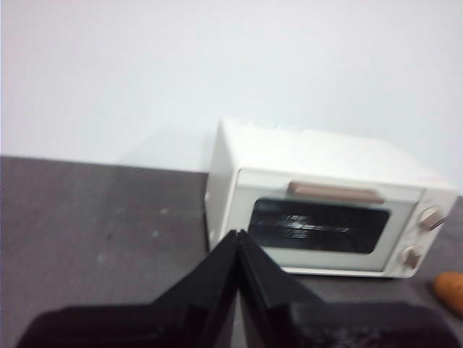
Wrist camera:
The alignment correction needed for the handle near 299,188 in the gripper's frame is 8 cm right and 10 cm down.
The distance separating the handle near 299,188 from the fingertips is 33 cm.
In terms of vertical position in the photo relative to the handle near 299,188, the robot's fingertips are further down.
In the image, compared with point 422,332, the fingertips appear higher.
